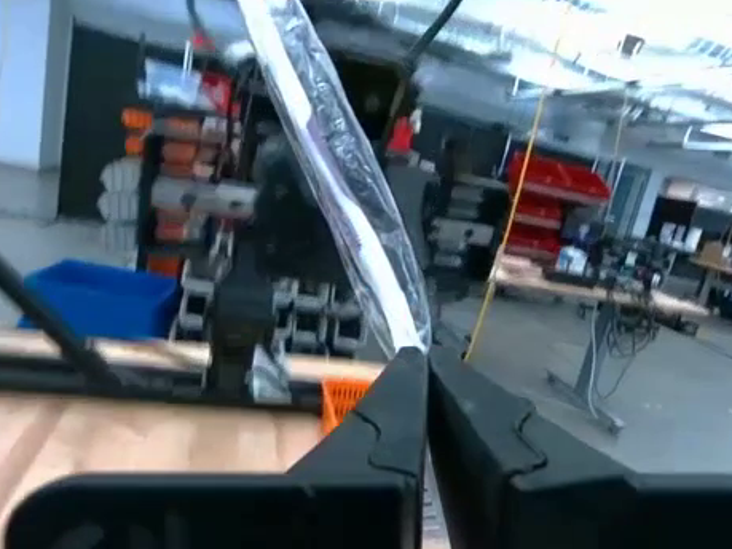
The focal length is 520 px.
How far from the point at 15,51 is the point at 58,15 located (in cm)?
48.2

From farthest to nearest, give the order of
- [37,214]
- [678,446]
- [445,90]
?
[445,90] > [37,214] > [678,446]

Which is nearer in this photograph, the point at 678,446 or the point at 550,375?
the point at 678,446

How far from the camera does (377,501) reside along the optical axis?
0.03 metres

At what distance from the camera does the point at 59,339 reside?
0.58 meters

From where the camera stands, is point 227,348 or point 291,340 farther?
point 291,340

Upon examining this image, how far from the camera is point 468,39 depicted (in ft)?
15.92

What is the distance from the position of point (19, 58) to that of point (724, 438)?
588.1cm

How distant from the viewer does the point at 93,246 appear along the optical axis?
12.352 ft

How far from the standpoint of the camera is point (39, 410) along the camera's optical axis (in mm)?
566

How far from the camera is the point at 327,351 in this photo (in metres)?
2.44

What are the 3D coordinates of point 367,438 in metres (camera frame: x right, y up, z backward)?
(0.000, -0.021, -0.066)

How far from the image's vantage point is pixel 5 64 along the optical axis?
4298 millimetres

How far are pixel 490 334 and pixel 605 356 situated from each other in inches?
46.18

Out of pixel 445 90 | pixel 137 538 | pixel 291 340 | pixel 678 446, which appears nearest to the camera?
pixel 137 538

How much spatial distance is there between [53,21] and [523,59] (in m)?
4.12

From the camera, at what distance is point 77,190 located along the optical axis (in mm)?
3920

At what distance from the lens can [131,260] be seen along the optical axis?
8.840 ft

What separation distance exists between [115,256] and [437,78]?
3.48m

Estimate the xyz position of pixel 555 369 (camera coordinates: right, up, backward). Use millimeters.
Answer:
(1322, -661, -3558)

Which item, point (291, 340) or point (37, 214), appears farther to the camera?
point (37, 214)

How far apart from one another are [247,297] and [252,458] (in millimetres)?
182

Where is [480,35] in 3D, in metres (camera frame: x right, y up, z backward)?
(1.085, 2.247, -4.842)
